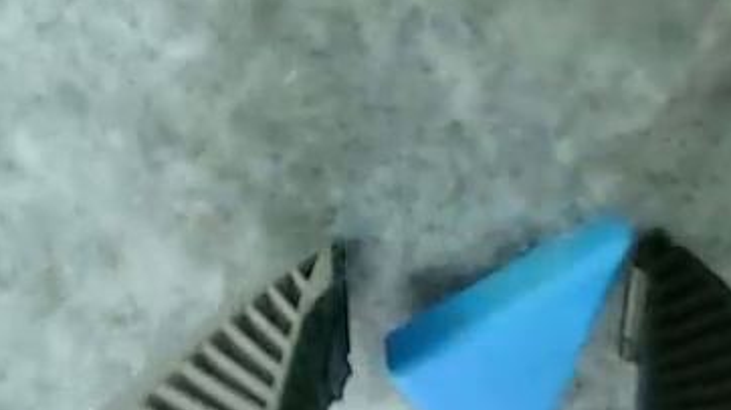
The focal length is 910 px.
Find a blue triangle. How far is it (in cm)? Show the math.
Position in the image: (505, 344)
Endpoints: (435, 304), (575, 367)
Span in the image = sqrt((575 - 435)**2 + (367 - 304)**2) = 154 px
Physical span ~ 2.0 cm
Distance = focal length * physical span / span in the image = 910 * 2.0 / 154 = 11.8 cm
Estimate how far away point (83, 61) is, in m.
0.10
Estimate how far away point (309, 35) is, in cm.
10.3
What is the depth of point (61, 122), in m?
0.11
